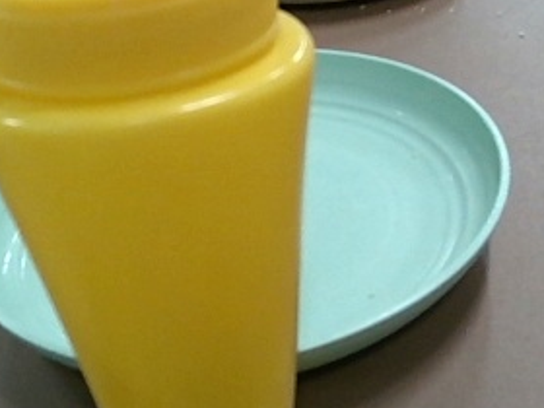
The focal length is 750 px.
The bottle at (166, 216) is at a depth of 0.095m.
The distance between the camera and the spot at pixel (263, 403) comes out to 0.120m.
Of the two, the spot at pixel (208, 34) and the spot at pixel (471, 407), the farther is the spot at pixel (471, 407).
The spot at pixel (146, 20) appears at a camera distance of 0.087m.
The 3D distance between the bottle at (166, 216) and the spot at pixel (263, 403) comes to 0.041m.
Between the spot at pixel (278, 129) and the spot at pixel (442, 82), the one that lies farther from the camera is the spot at pixel (442, 82).
